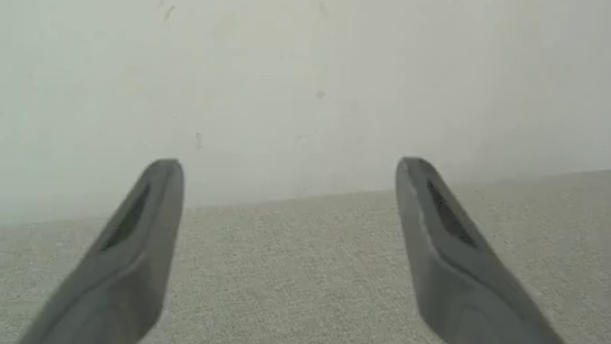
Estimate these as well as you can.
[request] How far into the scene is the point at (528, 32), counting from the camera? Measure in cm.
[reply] 60.8 centimeters
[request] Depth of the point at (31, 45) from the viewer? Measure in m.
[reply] 0.446 meters
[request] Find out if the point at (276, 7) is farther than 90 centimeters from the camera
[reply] Nope
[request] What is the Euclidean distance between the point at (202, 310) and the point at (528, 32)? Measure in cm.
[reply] 49.1 centimeters
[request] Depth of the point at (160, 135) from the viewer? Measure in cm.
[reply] 52.3 centimeters
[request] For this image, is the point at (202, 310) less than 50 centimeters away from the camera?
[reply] Yep
